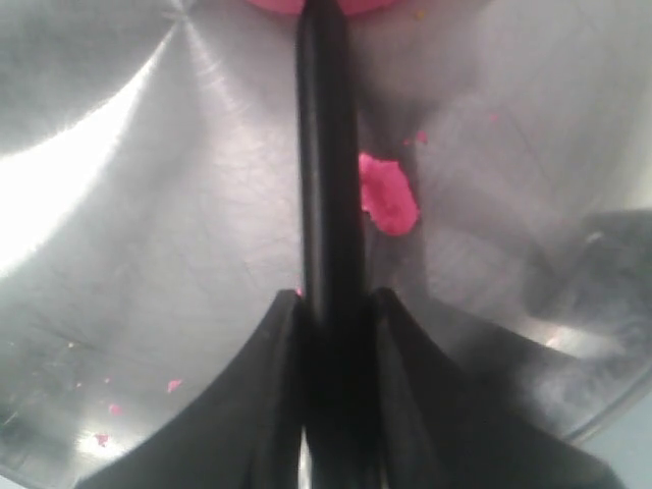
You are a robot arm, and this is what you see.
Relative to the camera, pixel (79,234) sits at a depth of 13.5 cm.
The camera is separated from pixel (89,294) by 13.6 cm.
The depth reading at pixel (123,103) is 13.0 cm.
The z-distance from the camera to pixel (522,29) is 11.4 cm.
